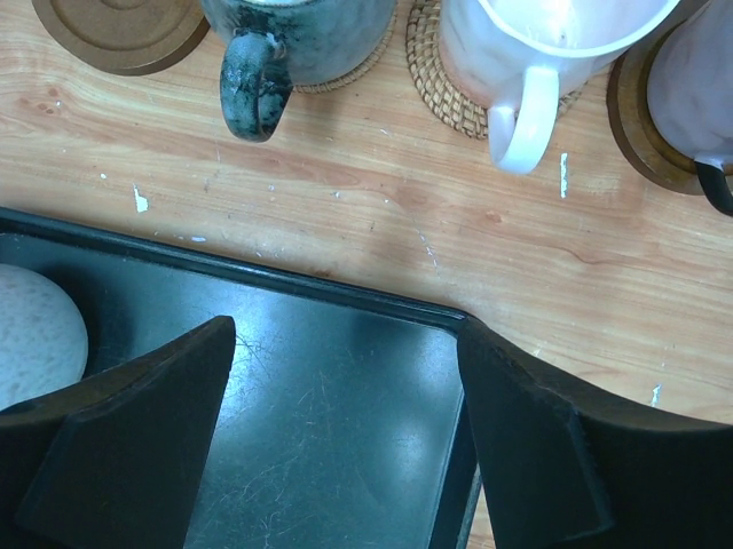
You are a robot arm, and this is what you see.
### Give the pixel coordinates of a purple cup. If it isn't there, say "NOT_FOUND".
[693, 92]

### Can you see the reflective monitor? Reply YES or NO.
NO

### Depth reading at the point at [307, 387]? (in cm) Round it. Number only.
27

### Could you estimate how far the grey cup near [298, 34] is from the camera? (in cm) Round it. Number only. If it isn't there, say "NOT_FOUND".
18

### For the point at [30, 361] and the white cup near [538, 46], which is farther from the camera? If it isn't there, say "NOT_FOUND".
point at [30, 361]

